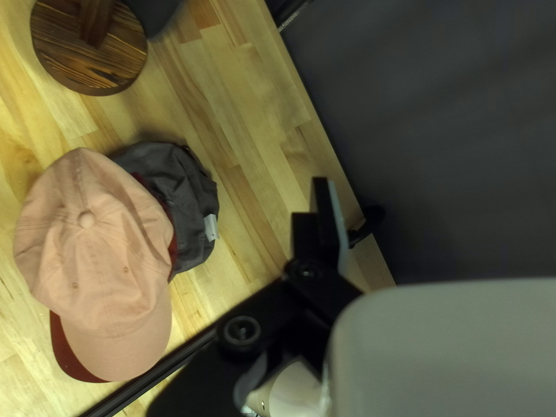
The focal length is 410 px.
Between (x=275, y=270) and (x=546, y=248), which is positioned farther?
(x=275, y=270)

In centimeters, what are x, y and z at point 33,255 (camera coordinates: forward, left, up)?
(42.3, 25.7, -5.0)

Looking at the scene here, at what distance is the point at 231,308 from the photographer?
2.136ft

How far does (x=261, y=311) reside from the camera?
98 mm

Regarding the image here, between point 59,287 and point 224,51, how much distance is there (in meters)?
0.481

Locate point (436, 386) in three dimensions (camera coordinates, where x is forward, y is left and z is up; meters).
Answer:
(0.061, -0.024, -0.027)

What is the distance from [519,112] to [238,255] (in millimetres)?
444

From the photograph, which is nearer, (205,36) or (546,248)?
(546,248)

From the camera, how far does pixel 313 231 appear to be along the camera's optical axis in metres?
0.121

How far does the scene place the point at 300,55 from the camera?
0.745 meters

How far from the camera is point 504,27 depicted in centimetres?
50.0

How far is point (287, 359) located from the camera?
0.334ft

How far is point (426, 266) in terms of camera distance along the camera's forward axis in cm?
75.9

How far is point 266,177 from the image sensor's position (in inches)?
28.35

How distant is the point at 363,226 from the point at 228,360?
682mm

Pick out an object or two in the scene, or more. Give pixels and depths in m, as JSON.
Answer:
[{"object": "dark red brim", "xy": [65, 351], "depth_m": 0.489}, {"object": "grey cap", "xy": [179, 185], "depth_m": 0.565}]

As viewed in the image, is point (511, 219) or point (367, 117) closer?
point (511, 219)

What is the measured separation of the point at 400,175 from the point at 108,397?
0.563 m
